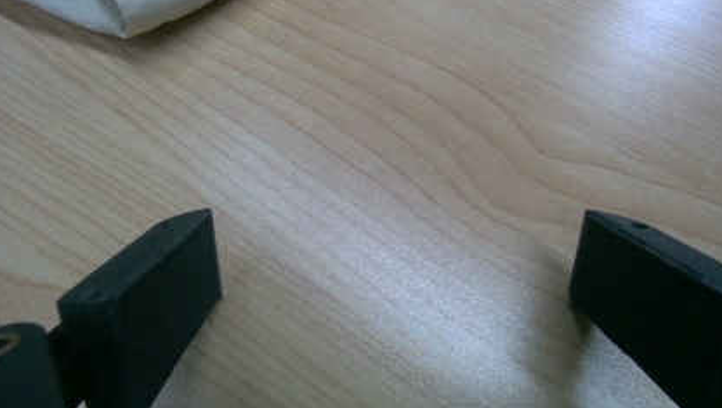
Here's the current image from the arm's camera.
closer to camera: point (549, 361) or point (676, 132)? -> point (549, 361)
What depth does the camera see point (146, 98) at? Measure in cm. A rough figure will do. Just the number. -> 13
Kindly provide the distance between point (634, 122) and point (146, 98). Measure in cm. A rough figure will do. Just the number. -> 16
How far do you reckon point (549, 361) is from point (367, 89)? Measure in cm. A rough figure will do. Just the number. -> 10
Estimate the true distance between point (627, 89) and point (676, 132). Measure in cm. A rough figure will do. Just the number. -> 2
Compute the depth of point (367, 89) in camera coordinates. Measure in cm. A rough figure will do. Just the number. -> 13
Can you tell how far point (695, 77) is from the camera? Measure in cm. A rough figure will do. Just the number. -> 13
